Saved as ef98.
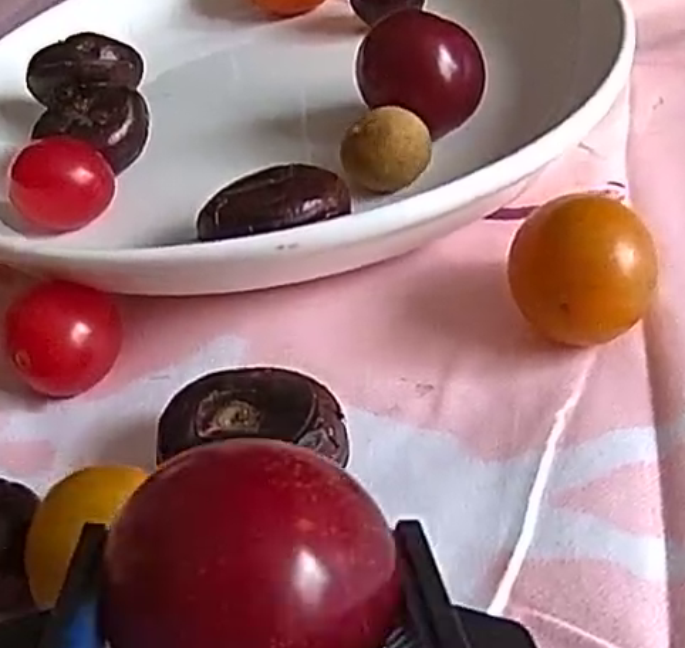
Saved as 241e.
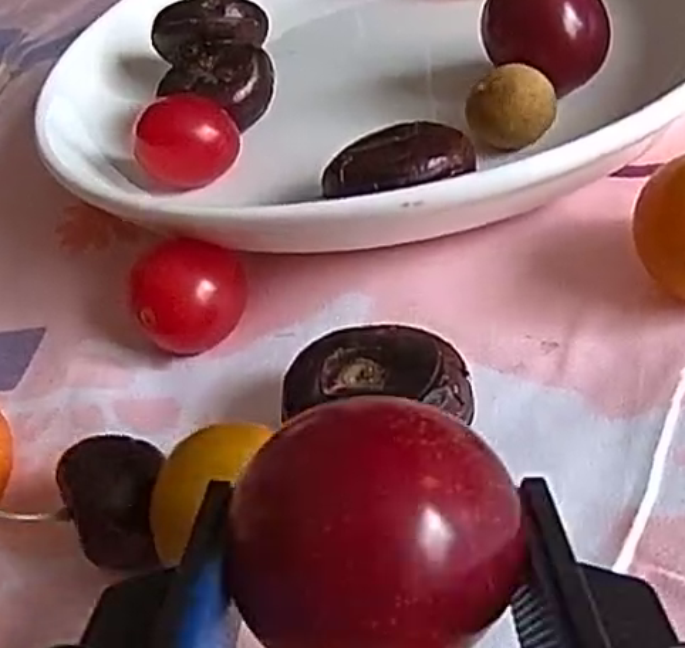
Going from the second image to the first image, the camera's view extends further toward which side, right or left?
Right
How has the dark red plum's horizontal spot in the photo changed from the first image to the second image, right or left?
Right
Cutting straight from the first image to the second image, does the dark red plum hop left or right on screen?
Right
